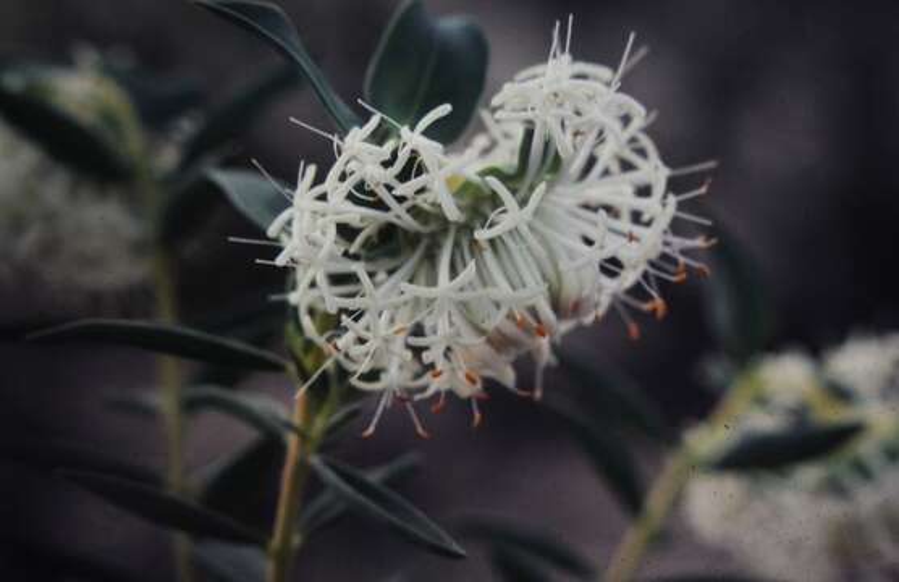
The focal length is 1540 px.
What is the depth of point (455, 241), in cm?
14.6
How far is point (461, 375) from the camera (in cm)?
14.4
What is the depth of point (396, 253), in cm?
14.6
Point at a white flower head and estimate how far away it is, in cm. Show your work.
Pixel: (482, 235)
Opposite edges: (298, 316), (660, 160)
Span in pixels = sqrt((660 - 298)**2 + (316 - 160)**2) = 394 px
Real span ~ 3.7 cm
Depth = focal length * real span / span in pixels = 1540 * 3.7 / 394 = 14.5 cm
